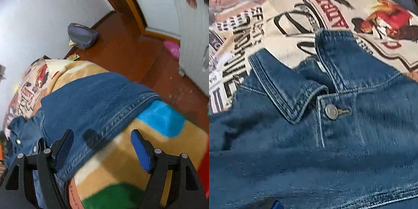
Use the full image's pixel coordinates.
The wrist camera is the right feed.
[request] What distance is the printed bedspread located at (274,21) from the camera at? A rough figure will do. Don't use digits.
[reply] Forty-four centimetres
[request] What's the distance from my viewpoint to the blue denim jacket located at (365,142)? A rough figure will do. Don't use digits.
[reply] Twenty-two centimetres
[request] need distance the printed bedspread located at (274,21) to the blue denim jacket located at (365,142)
A rough figure will do. Don't use digits.
[reply] Thirty-two centimetres
[request] What is the Euclidean distance between the surface at (334,156) and the surface at (367,12)? A rough figure will do. Don't use digits.
[reply] Forty centimetres
